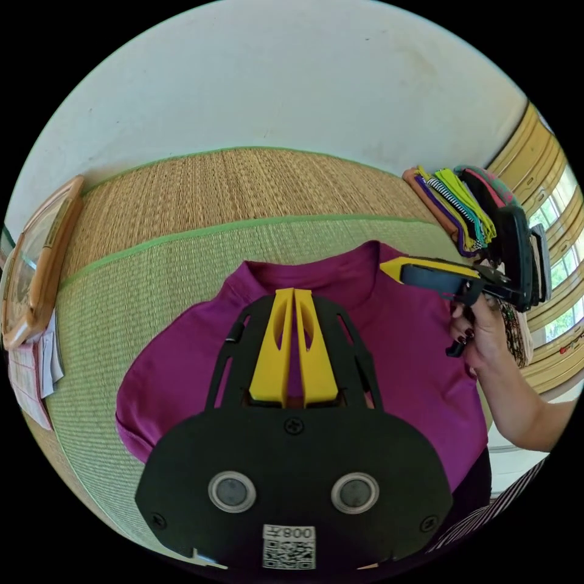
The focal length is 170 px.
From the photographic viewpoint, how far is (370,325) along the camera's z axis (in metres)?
0.25

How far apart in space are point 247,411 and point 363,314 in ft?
0.77

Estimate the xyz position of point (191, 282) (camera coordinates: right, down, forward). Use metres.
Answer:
(-0.139, -0.020, 0.206)

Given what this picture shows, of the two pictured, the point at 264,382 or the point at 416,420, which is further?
the point at 416,420

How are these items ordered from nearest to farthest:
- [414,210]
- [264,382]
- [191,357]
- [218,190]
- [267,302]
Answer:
[264,382] < [267,302] < [191,357] < [218,190] < [414,210]

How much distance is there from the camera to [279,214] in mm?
289

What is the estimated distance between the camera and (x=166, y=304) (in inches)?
7.28

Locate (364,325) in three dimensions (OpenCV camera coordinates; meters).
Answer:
(0.105, 0.041, 0.245)

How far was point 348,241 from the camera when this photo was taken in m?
0.31

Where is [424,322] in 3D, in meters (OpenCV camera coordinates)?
(0.265, 0.050, 0.289)

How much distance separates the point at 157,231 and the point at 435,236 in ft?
2.55

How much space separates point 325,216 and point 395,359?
0.29 metres

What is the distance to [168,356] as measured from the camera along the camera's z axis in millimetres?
160

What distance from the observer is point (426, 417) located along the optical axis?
0.693 ft

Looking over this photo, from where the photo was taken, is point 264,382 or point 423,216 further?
point 423,216

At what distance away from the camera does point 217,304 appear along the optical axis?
0.19m

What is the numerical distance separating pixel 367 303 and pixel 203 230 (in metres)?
0.28

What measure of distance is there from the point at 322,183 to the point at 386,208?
205 millimetres

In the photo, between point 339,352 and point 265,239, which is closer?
point 339,352

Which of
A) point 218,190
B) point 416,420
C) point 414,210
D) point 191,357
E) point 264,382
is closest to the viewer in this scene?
point 264,382

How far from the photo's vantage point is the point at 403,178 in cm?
61.5

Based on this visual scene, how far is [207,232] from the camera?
0.24 metres

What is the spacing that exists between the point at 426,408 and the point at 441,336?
16.0 cm
